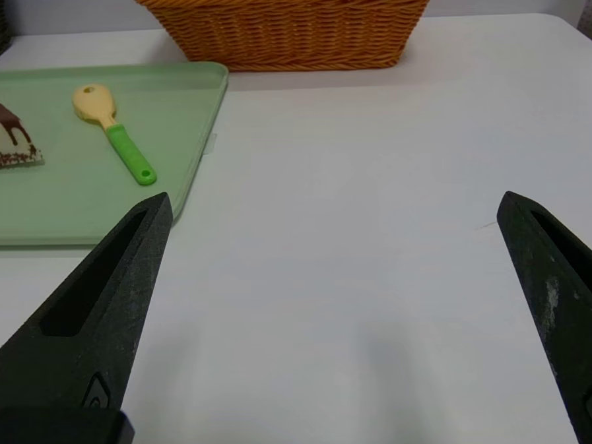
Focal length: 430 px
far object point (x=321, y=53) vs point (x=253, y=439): point (x=321, y=53)
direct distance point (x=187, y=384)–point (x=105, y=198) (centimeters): 16.3
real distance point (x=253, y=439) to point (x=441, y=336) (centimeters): 10.0
